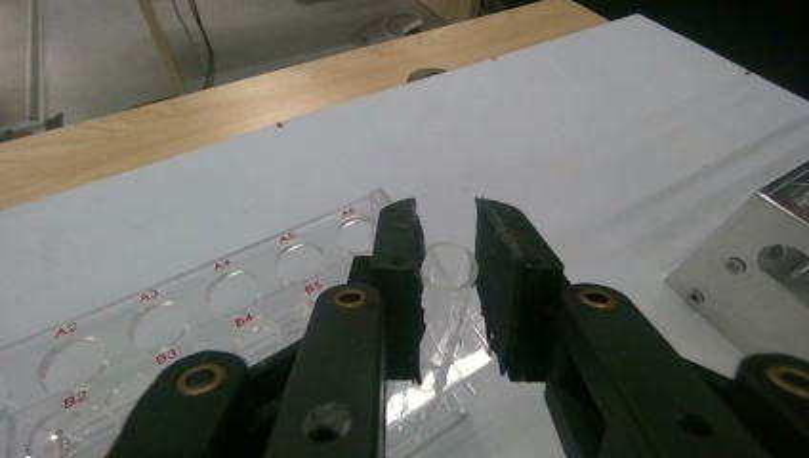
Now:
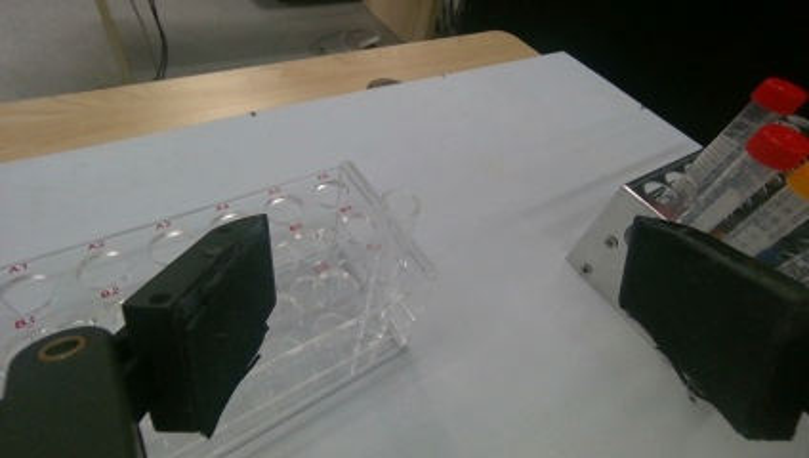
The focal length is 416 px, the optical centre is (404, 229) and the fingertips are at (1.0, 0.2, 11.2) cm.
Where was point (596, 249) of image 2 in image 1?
[711, 272]
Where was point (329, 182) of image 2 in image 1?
[356, 218]
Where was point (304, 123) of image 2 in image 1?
[336, 130]
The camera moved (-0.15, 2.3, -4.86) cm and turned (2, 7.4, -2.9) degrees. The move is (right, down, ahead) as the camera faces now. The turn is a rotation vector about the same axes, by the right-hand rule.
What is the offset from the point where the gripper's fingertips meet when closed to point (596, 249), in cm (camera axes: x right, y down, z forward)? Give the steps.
Match in image 1: (711, 272)
Lens distortion: small
Corrected for the turn = (711, 272) rotated by (-2, -7.4, 2.9) degrees = (633, 296)
Parallax in y = 296 - 249 = 47 px
Pixels from centre = 296 - 229 = 67 px
Depth = (focal length * move down - pixels from centre * move ahead) / parallax = (416 * 2.3 - 67 * (-4.86)) / 47 = (956.8 - (-325.62)) / 47 = 1282.42 / 47 = 27.3 cm
Right of the camera = (x - centre x) * depth / focal length = (596 - 404) * 27.3 / 416 = 12.6 cm
Down from the camera = (y - centre y) * depth / focal length = (249 - 229) * 27.3 / 416 = 1.3 cm
Offset = (right, down, depth) - fingertips = (12.6, 1.3, 27.3) - (1.0, 0.2, 11.2) = (11.6, 1.1, 16.1) cm
Would the fingertips close on that exact spot? no
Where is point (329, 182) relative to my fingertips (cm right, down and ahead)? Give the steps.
Match in image 1: (356, 218)
Lens distortion: small
Corrected for the turn = (356, 218) rotated by (-2, -7.4, 2.9) degrees = (301, 229)
Parallax in y = 229 - 182 = 47 px
Pixels from centre = 229 - 229 = 0 px
Depth = (focal length * move down - pixels from centre * move ahead) / parallax = (416 * 2.3 - 0 * (-4.86)) / 47 = (956.8 - 0) / 47 = 956.8 / 47 = 20.4 cm
Right of the camera = (x - centre x) * depth / focal length = (329 - 404) * 20.4 / 416 = -3.7 cm
Down from the camera = (y - centre y) * depth / focal length = (182 - 229) * 20.4 / 416 = -2.3 cm
Offset = (right, down, depth) - fingertips = (-3.7, -2.3, 20.4) - (1.0, 0.2, 11.2) = (-4.7, -2.5, 9.2) cm
Would the fingertips close on that exact spot? no
